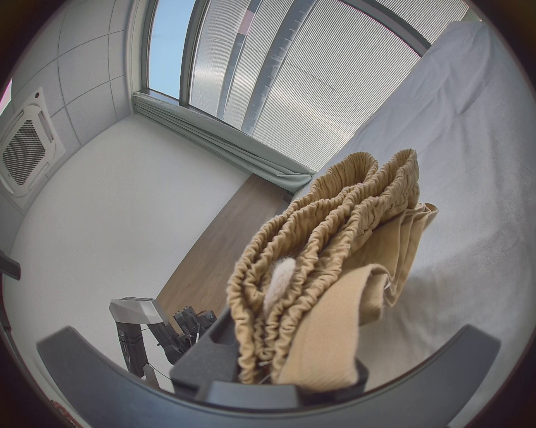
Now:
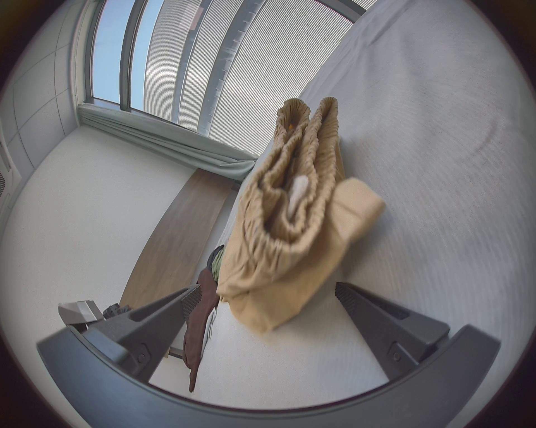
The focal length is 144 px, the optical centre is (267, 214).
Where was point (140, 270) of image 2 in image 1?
[187, 264]
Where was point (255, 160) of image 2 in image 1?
[312, 175]
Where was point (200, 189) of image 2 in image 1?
[254, 195]
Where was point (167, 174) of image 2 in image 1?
[223, 175]
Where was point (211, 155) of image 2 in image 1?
[269, 163]
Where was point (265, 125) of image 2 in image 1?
[326, 142]
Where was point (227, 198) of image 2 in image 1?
[278, 208]
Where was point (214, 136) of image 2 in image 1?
[274, 145]
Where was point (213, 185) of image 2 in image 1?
[266, 193]
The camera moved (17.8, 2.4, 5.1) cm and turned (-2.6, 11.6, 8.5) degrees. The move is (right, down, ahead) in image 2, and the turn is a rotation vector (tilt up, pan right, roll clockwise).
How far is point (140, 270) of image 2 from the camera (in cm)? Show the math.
Same point in image 1: (187, 264)
Lens distortion: too large to triangulate
Estimated depth ≈ 70.0 cm
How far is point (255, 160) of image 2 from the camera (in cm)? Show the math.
Same point in image 1: (312, 175)
Lens distortion: small
Corrected for the turn = (312, 175) rotated by (2.6, -11.6, -8.5) degrees = (276, 166)
Shift in x = 276 − 255 = 21 px
Pixels from centre = 276 − 267 = 9 px
Depth = (focal length × move right − pixels from centre × move ahead) / shift = (144 × 17.8 − 9 × 5.1) / 21 = (2563.2 − 45.9) / 21 = 2517.3 / 21 = 119.9 cm
